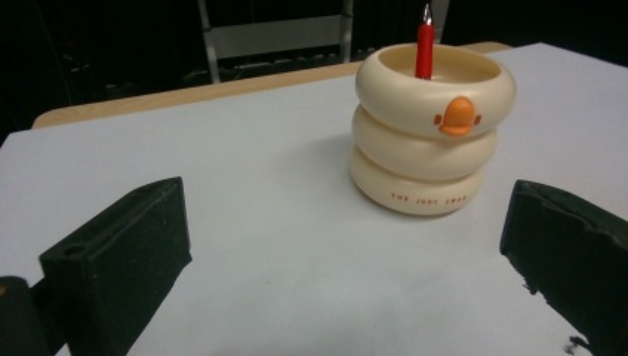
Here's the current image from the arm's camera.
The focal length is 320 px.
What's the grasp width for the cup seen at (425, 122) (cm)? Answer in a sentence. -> From the image, the width of the cup seen at (425, 122) is estimated at 9.6 centimetres.
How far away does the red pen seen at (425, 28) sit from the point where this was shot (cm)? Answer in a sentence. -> The camera is separated from the red pen seen at (425, 28) by 20.1 centimetres.
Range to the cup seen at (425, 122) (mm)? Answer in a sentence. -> From where the picture was taken, the cup seen at (425, 122) is about 185 millimetres away.
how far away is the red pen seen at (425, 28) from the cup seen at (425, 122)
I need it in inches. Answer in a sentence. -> The actual distance between the cup seen at (425, 122) and the red pen seen at (425, 28) is close to 2.5 inches.
